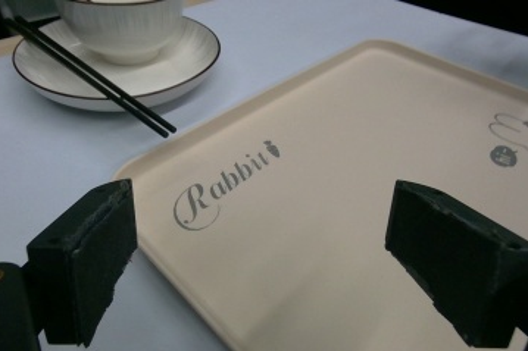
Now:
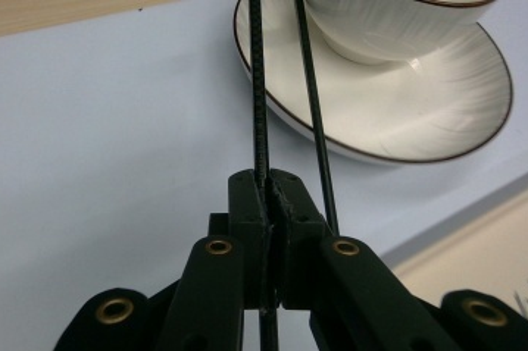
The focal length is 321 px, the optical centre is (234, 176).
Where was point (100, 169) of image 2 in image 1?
out of view
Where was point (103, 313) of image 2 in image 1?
on the gripper
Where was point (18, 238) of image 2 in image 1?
out of view
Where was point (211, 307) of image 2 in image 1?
on the gripper
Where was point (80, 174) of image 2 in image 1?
out of view
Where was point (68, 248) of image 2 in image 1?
out of view
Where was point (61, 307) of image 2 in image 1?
out of view
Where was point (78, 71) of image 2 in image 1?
out of view
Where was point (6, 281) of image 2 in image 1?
out of view
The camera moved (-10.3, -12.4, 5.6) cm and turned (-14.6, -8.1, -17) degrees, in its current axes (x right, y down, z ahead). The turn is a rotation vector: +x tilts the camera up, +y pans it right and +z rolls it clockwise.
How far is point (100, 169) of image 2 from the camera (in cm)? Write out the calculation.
Same point in image 1: out of view, so can't triangulate
Estimated depth ≈ 17.8 cm
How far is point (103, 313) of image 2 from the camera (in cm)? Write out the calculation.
Same point in image 1: it moves with the camera, so can't triangulate
Estimated depth ≈ 5.5 cm
